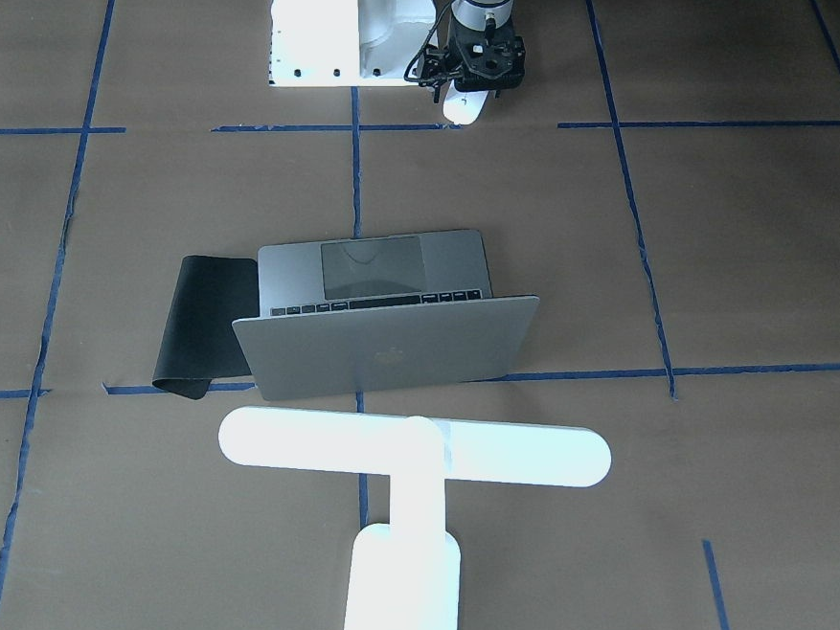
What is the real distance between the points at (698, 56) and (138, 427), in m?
1.018
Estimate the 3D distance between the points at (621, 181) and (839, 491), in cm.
49.1
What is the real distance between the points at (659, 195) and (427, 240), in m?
0.354
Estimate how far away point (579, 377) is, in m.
0.849
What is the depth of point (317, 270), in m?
0.884
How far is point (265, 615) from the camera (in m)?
0.724
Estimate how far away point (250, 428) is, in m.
0.462
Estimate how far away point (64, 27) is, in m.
1.059
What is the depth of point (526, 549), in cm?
75.9
